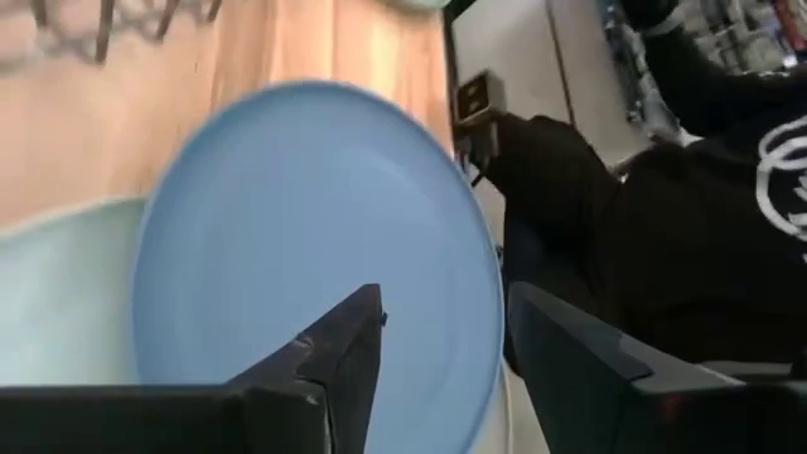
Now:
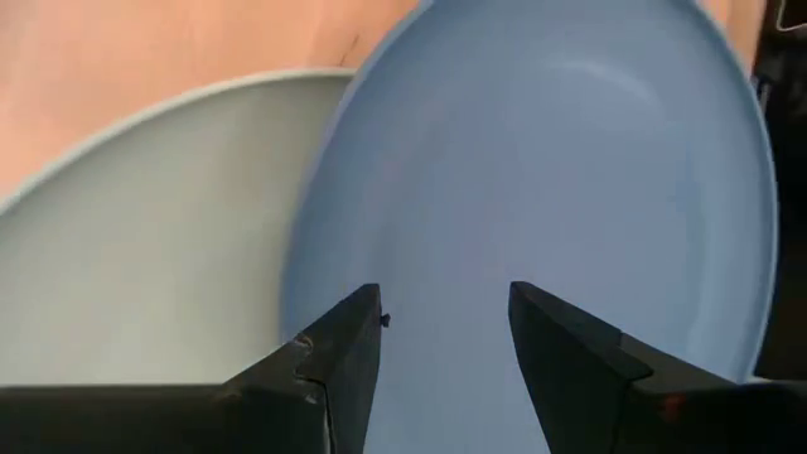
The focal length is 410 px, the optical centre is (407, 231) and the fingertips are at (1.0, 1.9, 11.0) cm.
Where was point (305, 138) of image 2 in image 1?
[120, 251]
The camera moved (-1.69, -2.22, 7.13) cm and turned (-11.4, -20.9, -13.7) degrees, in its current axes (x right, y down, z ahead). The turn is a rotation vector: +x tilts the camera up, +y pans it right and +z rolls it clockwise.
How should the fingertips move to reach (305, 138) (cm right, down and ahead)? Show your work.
Same point in image 1: (120, 251)
Lens distortion: small, but the point shifts too little to triangulate reliably
Depth: about 16.6 cm
Right of the camera = (x - centre x) * depth / focal length = (305 - 407) * 16.6 / 410 = -4.1 cm
Down from the camera = (y - centre y) * depth / focal length = (138 - 231) * 16.6 / 410 = -3.8 cm
Offset = (right, down, depth) - fingertips = (-4.1, -3.8, 16.6) - (1.0, 1.9, 11.0) = (-5.1, -5.7, 5.6) cm
Between the fingers? no
